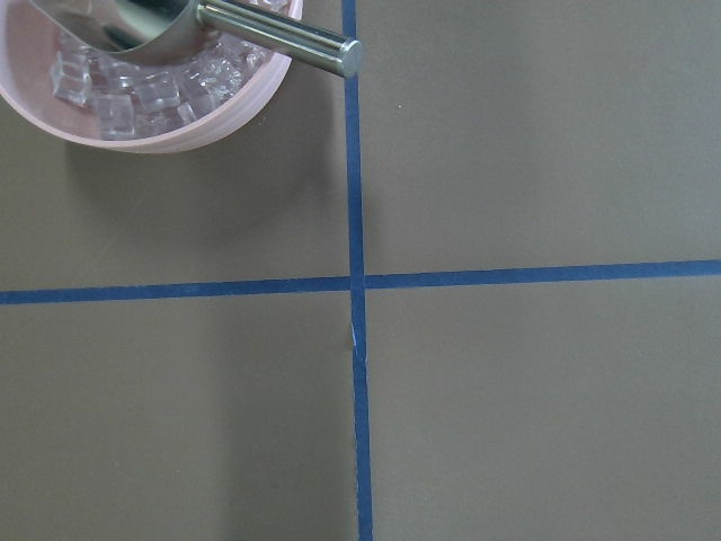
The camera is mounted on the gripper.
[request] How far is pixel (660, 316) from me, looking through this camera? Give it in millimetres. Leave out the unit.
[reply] 348
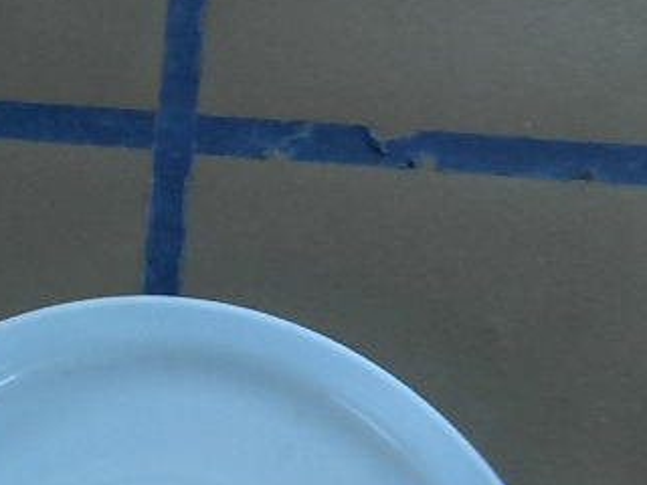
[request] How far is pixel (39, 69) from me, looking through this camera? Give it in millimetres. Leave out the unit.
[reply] 230
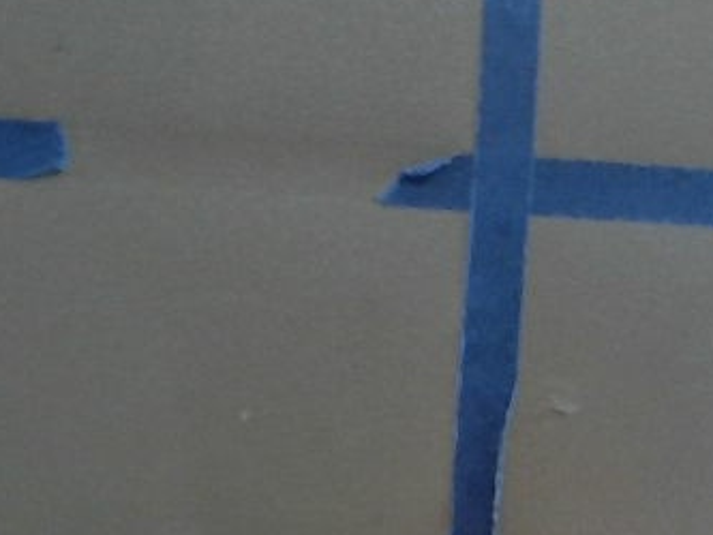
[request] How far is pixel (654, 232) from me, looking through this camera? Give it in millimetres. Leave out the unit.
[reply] 166
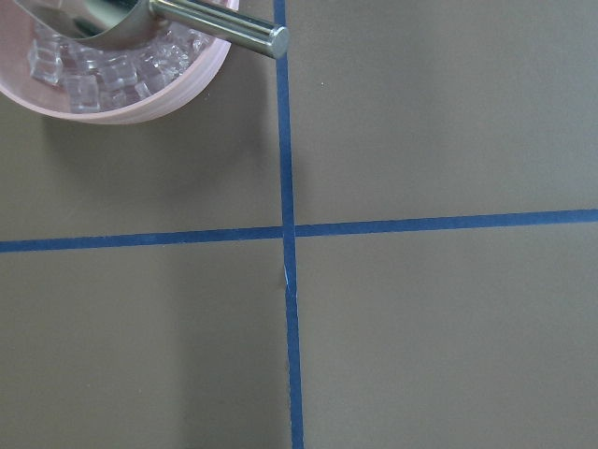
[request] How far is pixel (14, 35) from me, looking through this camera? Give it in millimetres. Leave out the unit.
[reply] 334
